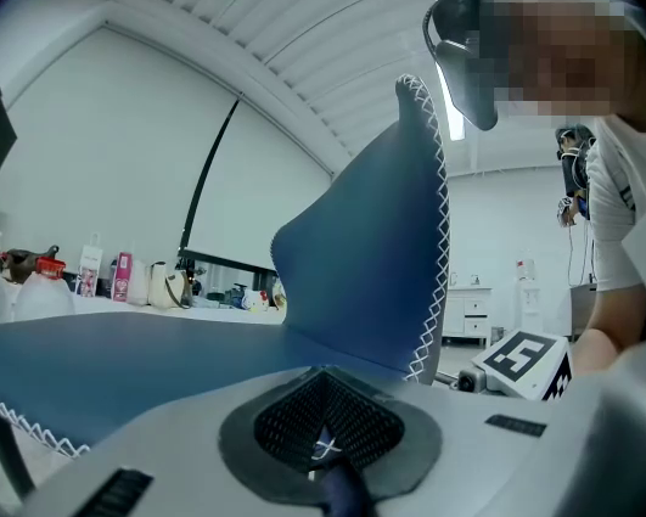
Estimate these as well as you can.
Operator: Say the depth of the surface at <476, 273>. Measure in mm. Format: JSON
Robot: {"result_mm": 2357}
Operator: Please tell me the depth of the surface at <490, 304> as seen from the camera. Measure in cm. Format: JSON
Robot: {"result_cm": 184.8}
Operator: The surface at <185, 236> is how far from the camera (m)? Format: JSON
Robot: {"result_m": 1.219}
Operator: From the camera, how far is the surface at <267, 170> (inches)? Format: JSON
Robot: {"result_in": 75.9}
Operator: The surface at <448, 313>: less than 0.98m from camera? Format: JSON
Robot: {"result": false}
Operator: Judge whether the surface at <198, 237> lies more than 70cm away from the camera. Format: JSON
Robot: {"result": true}
